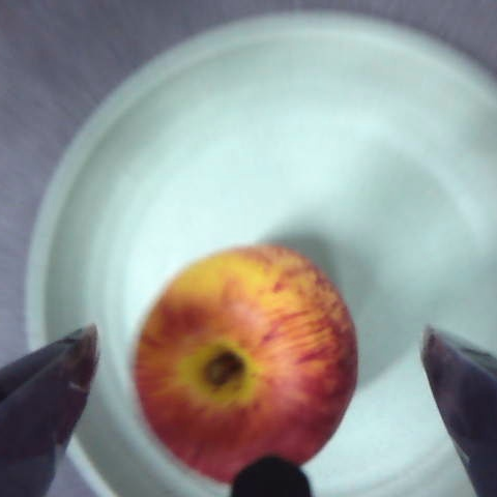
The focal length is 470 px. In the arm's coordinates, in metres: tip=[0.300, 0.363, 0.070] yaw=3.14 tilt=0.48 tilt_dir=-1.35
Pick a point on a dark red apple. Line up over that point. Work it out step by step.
Dark red apple: pixel (246, 357)
Going straight down, the gripper lands at: (263, 337)
Error right in the image ~ -0.003 m
Error up in the image ~ -0.004 m
Image right, in the arm's axes = (cos(yaw), sin(yaw)) = (cos(3.14), sin(3.14)) = (-1.000, 0.002)
Image up, in the arm's axes = (-sin(yaw), cos(yaw)) = (-0.002, -1.000)
Move = error right * image right + error up * image up = -0.003 * (-1.000, 0.002) + (-0.004) * (-0.002, -1.000) = (0.003, 0.004) m
New position = tip + move = (0.300, 0.363) + (0.003, 0.004) = (0.303, 0.367) m
Length of the move = sqrt(0.003**2 + 0.004**2) = 0.005 m
Lined up to begin with (within 0.02 m)? 0.005 < 0.02, so yes
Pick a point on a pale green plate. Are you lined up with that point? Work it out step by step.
Pale green plate: pixel (422, 185)
Going straight down, the gripper lands at: (263, 337)
Error right in the image ~ 0.055 m
Error up in the image ~ 0.054 m
Image right, in the arm's axes = (cos(yaw), sin(yaw)) = (cos(3.14), sin(3.14)) = (-1.000, 0.002)
Image up, in the arm's axes = (-sin(yaw), cos(yaw)) = (-0.002, -1.000)
Move = error right * image right + error up * image up = 0.055 * (-1.000, 0.002) + 0.054 * (-0.002, -1.000) = (-0.055, -0.054) m
New position = tip + move = (0.300, 0.363) + (-0.055, -0.054) = (0.245, 0.309) m
Length of the move = sqrt((-0.055)**2 + (-0.054)**2) = 0.077 m
Lined up (within 0.02 m)? 0.077 >= 0.02, so no
